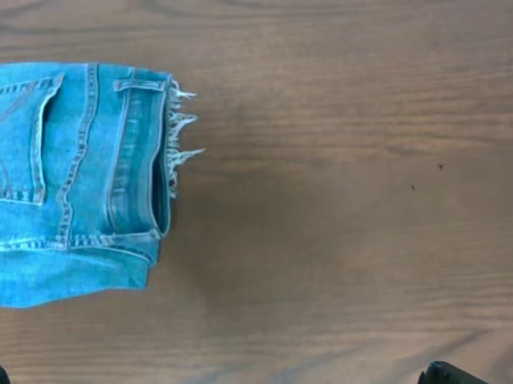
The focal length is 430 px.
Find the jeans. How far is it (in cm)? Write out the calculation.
Location: (57, 187)
Endpoints: (40, 304), (91, 64)
Apparent size = √((91 - 40)² + (304 - 64)²) = 245 px
Physical size ≈ 23.8 cm
Distance = focal length · physical size / apparent size = 430 · 23.8 / 245 = 41.8 cm
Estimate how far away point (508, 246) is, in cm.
40.1
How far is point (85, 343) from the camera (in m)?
0.40
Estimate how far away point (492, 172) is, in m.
0.43
